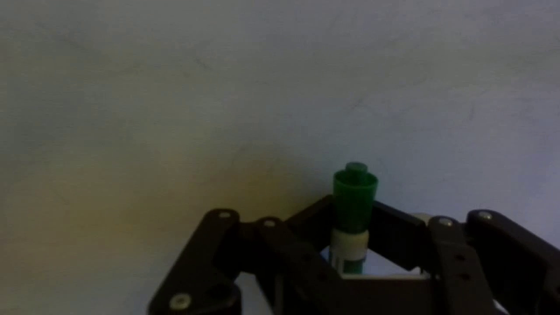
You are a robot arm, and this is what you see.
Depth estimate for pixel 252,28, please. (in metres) 0.128 metres
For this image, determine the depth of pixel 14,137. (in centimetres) 12.5 centimetres
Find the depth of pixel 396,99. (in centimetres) 14.8 centimetres
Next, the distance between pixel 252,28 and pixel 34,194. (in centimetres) 11.3 centimetres
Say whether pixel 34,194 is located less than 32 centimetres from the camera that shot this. Yes
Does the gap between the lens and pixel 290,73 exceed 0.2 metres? No
